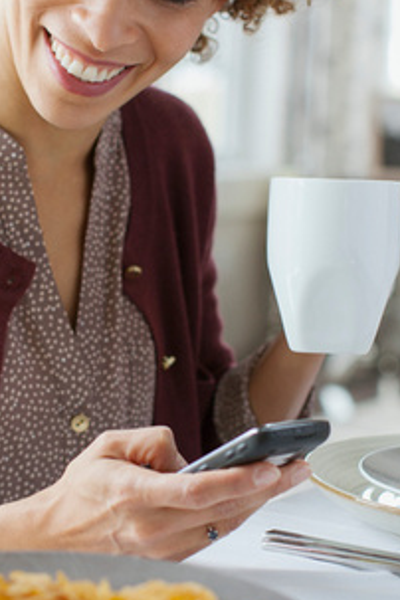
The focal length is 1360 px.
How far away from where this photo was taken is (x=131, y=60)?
1.43 metres

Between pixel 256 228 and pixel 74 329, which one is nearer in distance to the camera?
pixel 74 329

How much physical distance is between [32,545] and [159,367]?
0.60 m

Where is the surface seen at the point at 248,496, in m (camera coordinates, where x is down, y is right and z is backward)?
(0.14, 0.03, -0.96)

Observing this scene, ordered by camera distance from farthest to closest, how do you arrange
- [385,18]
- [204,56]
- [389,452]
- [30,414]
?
[385,18]
[204,56]
[30,414]
[389,452]

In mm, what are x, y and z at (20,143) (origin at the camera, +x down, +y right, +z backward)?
(-176, -202, -1524)

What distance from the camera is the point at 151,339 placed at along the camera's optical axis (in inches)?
64.9

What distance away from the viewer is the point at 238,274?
13.4ft

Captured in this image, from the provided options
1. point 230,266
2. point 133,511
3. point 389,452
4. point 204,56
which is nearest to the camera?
point 133,511

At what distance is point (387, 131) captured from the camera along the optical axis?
509 cm

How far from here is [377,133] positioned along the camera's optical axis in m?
5.02

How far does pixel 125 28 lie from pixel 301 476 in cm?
55

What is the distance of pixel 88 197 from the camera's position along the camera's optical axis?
1.63 metres

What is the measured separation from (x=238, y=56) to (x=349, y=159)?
68 cm

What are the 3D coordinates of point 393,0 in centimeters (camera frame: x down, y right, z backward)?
(-114, 73, -527)

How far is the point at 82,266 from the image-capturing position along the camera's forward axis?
158cm

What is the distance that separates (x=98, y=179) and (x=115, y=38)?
0.29 metres

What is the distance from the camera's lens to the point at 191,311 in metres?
1.77

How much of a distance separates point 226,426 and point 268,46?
9.52ft

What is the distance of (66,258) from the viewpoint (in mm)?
1581

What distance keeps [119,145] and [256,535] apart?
733mm

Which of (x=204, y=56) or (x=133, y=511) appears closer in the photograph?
(x=133, y=511)

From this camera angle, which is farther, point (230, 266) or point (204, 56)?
point (230, 266)
